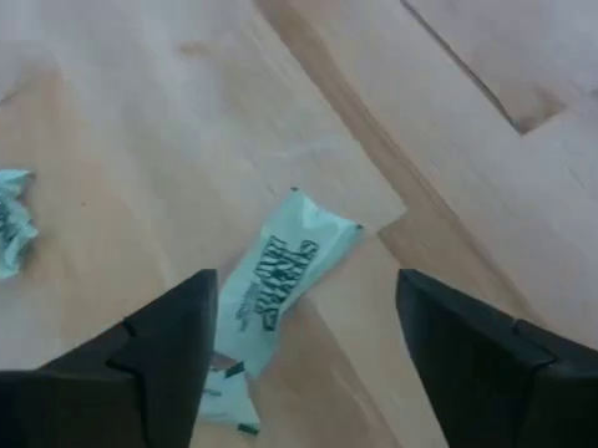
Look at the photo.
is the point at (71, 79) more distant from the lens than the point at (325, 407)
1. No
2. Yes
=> 2
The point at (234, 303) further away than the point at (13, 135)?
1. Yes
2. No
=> 2
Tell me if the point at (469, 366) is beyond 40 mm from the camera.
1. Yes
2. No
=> 1
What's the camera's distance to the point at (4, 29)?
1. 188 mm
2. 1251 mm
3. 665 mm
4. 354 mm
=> 1
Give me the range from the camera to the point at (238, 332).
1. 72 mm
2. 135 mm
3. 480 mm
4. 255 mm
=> 2
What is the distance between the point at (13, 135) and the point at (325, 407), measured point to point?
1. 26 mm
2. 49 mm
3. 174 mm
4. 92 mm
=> 3
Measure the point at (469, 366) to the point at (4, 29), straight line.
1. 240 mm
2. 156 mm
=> 1
